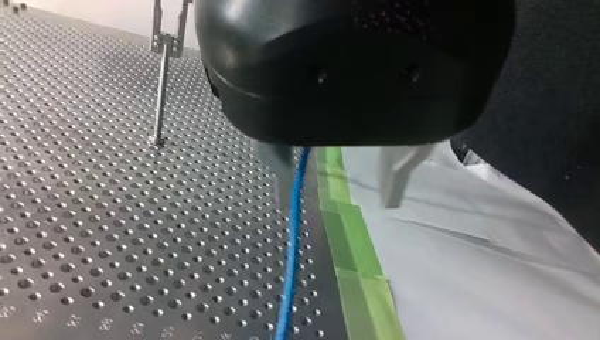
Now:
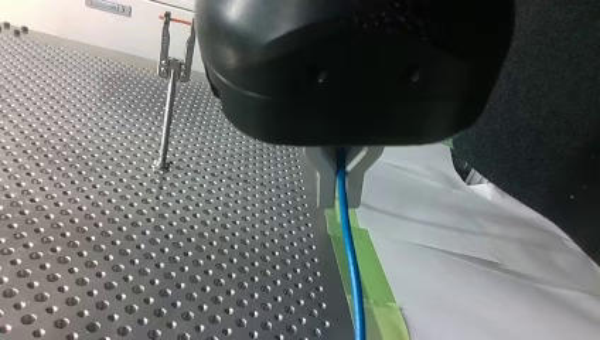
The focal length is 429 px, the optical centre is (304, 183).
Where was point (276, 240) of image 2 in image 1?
[268, 214]
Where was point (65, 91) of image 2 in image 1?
[63, 67]
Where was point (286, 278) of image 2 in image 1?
[277, 250]
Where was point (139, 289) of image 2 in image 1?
[132, 258]
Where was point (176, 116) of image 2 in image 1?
[172, 94]
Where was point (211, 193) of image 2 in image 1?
[205, 169]
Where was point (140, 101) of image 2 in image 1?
[137, 78]
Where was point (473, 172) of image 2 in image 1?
[470, 152]
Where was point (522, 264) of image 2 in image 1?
[513, 242]
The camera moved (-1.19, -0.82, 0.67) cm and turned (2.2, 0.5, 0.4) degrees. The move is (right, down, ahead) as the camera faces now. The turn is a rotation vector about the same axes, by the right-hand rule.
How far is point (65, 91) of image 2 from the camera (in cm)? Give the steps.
Match in image 1: (63, 67)
Lens distortion: small
Without the rotation = (63, 67) rotated by (-2.2, -0.5, -0.4) degrees = (60, 86)
Parallax in x = 60 − 65 = -5 px, too small to triangulate
Depth by eye ≈ 59.6 cm
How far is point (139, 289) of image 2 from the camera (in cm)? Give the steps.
Match in image 1: (132, 258)
Lens distortion: small
Without the rotation = (132, 258) rotated by (-2.2, -0.5, -0.4) degrees = (127, 277)
Parallax in x = 127 − 139 = -12 px
Pixels from centre = 127 − 304 = -177 px
Depth = (focal length × move right − pixels from centre × move ahead) / parallax = (429 × (-1.19) − (-177) × 0.67) / (-12) = (-510.51 − (-118.59)) / (-12) = -391.92 / (-12) = 32.7 cm
